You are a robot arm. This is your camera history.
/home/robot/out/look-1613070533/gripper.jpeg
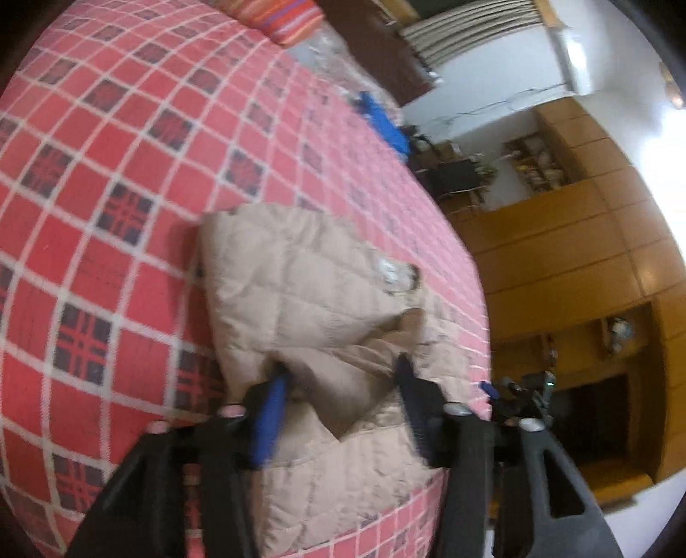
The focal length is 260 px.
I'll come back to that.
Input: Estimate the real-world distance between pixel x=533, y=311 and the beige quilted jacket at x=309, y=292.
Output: Somewhere around 186.9 centimeters.
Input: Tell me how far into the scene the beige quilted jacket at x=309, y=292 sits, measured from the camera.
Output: The depth is 22.6 centimeters.
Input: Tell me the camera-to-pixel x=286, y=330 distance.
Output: Roughly 19.8 centimeters from the viewpoint.
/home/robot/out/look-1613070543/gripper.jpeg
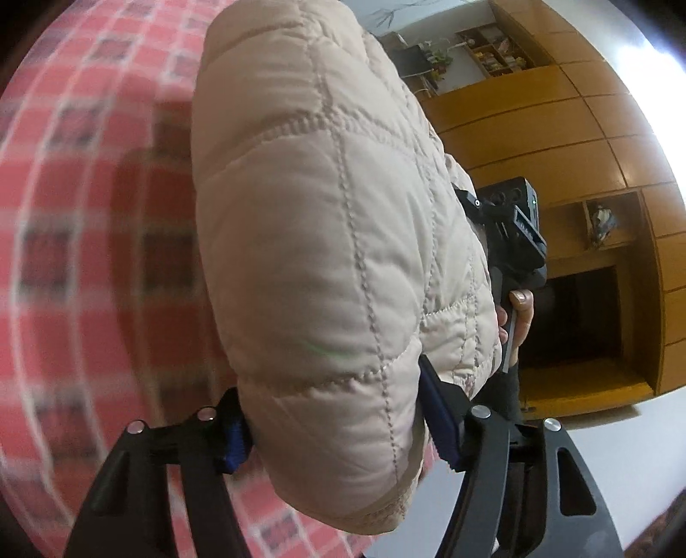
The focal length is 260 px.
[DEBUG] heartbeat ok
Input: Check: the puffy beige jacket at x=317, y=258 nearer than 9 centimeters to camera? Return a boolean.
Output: true
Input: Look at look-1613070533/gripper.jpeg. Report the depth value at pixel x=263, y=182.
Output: It's roughly 27.0 centimeters from the lens.
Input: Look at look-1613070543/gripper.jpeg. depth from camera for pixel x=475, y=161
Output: Depth: 145.4 centimeters.
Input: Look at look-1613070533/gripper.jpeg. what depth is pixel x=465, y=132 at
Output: It's roughly 240.3 centimeters from the lens.
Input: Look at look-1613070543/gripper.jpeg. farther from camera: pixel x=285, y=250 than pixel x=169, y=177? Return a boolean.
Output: false
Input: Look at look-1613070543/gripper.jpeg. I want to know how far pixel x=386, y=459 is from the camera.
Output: It's about 8.4 centimeters away.
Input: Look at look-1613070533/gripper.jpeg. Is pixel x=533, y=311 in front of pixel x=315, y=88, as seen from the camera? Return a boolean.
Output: false
